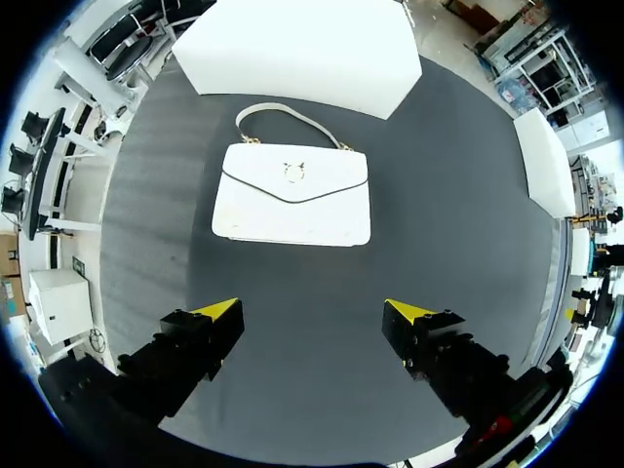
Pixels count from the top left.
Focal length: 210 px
[request] How far back from the lens is the point at (291, 230)?
(A) 25 centimeters
(B) 13 centimeters
[reply] A
[request] depth from camera for the point at (404, 396)
(A) 32 centimeters
(B) 8 centimeters
(C) 16 centimeters
(D) 4 centimeters
[reply] A
[request] Camera-to-point at (385, 276) range?
(A) 32 centimeters
(B) 49 centimeters
[reply] A
[request] is the point at (371, 392) nearer to camera compared to the point at (460, 94)
(A) No
(B) Yes
[reply] B
[request] Looking at this photo, what's the depth of the point at (196, 86)?
(A) 19 centimeters
(B) 28 centimeters
(C) 40 centimeters
(D) 59 centimeters
[reply] B
[request] Camera distance of the point at (350, 341)?
(A) 31 centimeters
(B) 44 centimeters
[reply] A
[request] Please give distance of the point at (291, 230) from the point at (350, 341).
(A) 13 centimeters
(B) 22 centimeters
[reply] B
